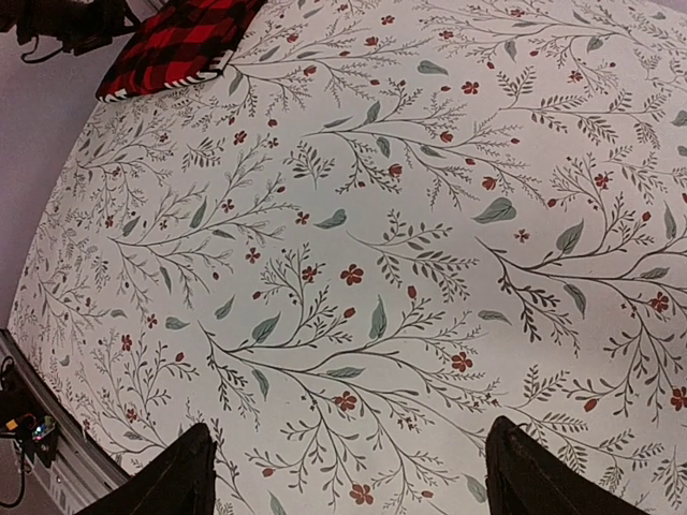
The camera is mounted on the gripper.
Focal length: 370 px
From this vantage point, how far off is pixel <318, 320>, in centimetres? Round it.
28 centimetres.
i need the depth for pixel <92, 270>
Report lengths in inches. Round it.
15 inches.
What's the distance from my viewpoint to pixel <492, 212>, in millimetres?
262 millimetres.
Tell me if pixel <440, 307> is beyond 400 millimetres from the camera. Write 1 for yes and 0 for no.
0
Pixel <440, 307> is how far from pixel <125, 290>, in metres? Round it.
0.33 metres.
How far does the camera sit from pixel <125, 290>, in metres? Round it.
0.35 metres.
